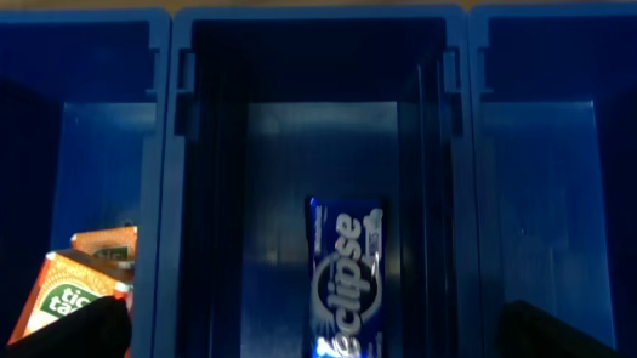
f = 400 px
For this image, determine the depth of the tray walls at pixel 168,138.
A: 5.0 in B: 7.5 in
-> A
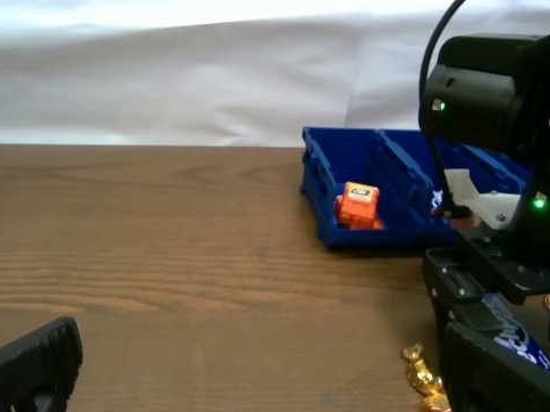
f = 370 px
For this image, determine the depth of the orange candy at pixel 359,206.
A: 109.0 in B: 29.8 in C: 15.6 in D: 56.9 in
-> C
